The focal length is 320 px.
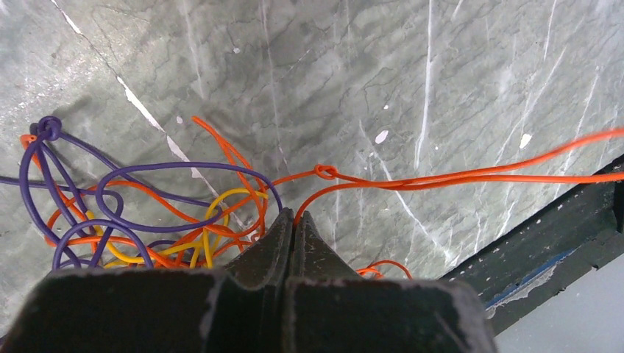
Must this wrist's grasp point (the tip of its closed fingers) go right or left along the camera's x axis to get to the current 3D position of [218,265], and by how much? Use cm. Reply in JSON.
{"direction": "left", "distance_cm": 4.3}

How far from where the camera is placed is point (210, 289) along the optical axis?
0.034m

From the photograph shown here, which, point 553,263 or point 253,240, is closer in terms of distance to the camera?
point 253,240

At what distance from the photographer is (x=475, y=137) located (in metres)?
0.186

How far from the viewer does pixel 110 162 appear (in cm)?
12.7

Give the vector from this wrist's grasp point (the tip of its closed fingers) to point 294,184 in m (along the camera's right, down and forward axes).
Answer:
(-0.002, -0.014, 0.011)

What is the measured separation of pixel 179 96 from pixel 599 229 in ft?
1.149

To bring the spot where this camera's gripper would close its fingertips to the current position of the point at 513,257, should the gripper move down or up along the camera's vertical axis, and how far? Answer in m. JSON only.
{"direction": "down", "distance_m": 0.047}

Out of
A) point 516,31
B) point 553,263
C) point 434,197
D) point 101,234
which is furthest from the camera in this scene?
point 553,263

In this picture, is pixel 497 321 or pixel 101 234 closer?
pixel 101 234

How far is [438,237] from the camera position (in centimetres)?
21.5

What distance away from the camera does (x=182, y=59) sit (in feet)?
0.394

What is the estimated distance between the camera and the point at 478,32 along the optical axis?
156 millimetres

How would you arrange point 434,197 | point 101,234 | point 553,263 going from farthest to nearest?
point 553,263 → point 434,197 → point 101,234

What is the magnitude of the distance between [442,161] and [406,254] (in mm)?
68

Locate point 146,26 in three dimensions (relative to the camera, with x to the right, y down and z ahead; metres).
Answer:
(-0.059, -0.054, 0.112)

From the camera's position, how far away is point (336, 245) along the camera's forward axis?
0.616 ft

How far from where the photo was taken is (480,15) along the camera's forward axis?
0.499 ft

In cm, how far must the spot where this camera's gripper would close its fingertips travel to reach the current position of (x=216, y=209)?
3.9

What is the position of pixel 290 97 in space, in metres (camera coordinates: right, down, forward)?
(-0.009, -0.036, 0.140)

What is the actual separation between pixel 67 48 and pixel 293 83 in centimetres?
8.2

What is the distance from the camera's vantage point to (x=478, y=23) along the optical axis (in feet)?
0.505

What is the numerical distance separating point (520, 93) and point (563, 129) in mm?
55

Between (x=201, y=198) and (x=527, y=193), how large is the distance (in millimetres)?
221

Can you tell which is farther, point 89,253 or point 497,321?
point 497,321

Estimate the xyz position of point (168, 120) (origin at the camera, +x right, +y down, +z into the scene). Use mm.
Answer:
(-58, -23, 128)

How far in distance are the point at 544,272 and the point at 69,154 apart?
0.349 metres
